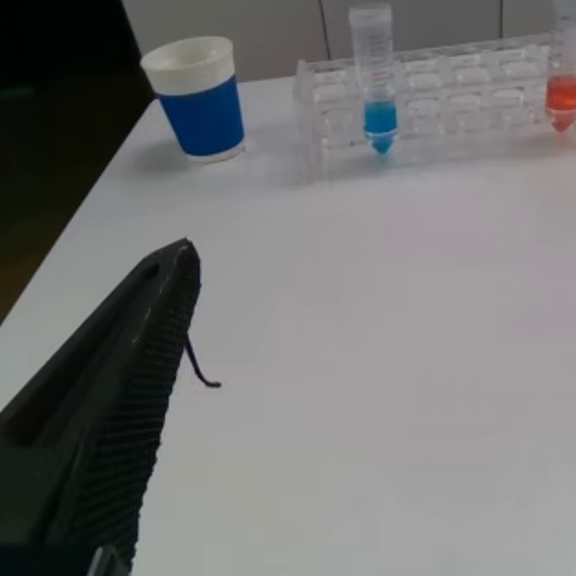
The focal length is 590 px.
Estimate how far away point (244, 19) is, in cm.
125.9
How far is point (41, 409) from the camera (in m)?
0.078
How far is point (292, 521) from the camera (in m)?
0.266
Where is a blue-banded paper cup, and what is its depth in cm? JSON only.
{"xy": [189, 68], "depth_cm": 47.1}
